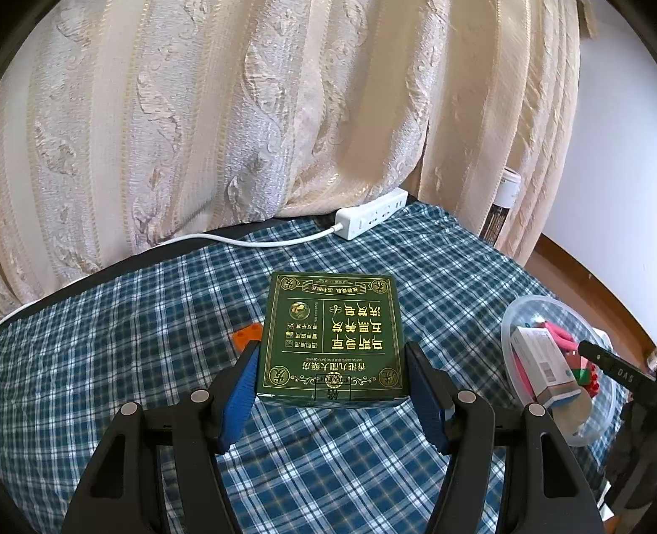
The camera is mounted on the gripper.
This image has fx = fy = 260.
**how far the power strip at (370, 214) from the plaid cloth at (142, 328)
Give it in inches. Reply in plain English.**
The distance separating the power strip at (370, 214) and the plaid cloth at (142, 328) is roughly 14.9 inches.

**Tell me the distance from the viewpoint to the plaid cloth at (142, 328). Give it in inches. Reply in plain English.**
In this image, the depth of the plaid cloth at (142, 328) is roughly 9.7 inches.

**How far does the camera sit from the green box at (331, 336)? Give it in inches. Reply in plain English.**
The depth of the green box at (331, 336) is 4.4 inches.

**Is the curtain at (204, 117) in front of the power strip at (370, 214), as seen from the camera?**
yes

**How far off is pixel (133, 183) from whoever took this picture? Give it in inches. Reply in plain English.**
The distance from the camera to pixel (133, 183) is 10.9 inches.

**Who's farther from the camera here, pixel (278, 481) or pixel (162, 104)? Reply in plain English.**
Comparing how far pixel (278, 481) and pixel (162, 104) are from the camera, the farther is pixel (162, 104).

